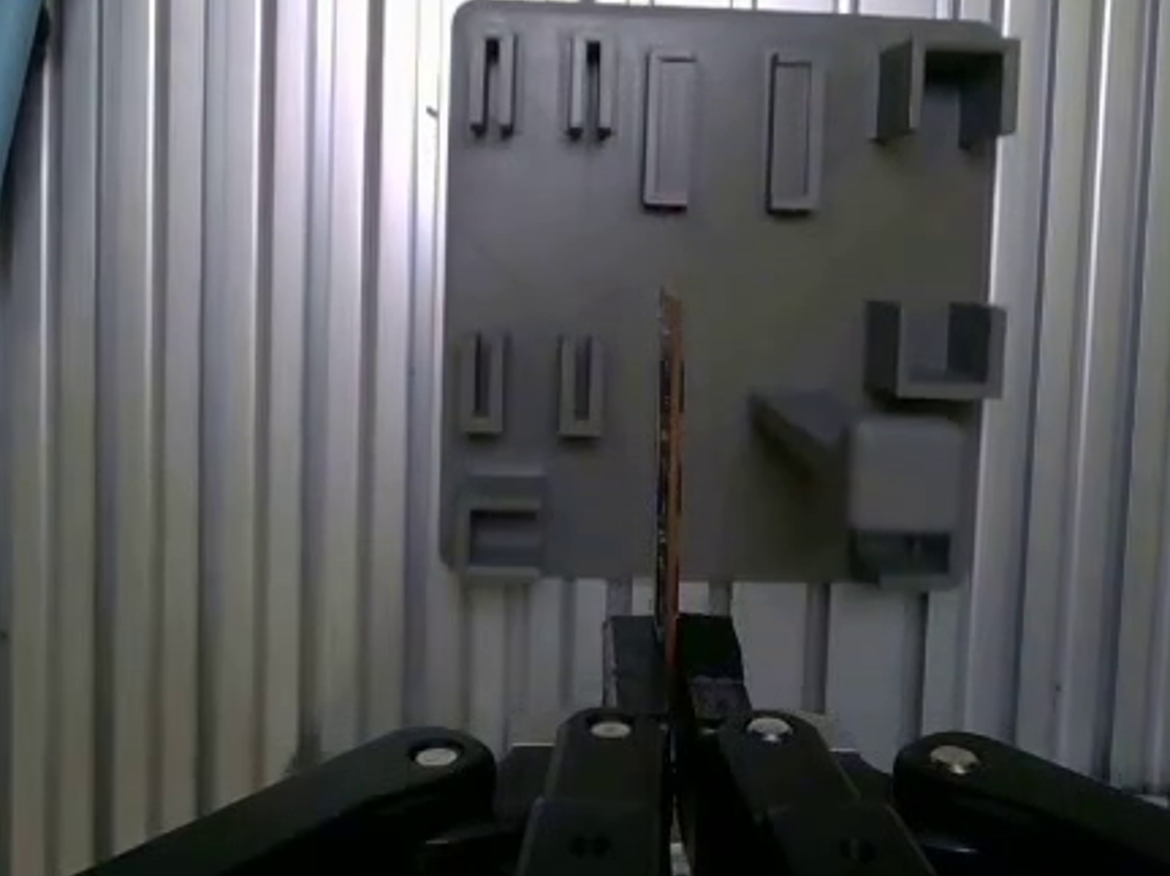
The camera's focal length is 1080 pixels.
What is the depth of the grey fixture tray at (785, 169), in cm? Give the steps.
True span ≈ 21.4 cm
Edge pixels: (714, 576), (736, 13)
Apparent span = √((736 - 714)² + (576 - 13)²) = 563 px
Distance from the camera = focal length × true span / apparent span = 1080 × 21.4 / 563 = 41.1 cm
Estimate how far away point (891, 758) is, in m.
0.427
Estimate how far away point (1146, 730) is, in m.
0.429
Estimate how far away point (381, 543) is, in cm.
41.4
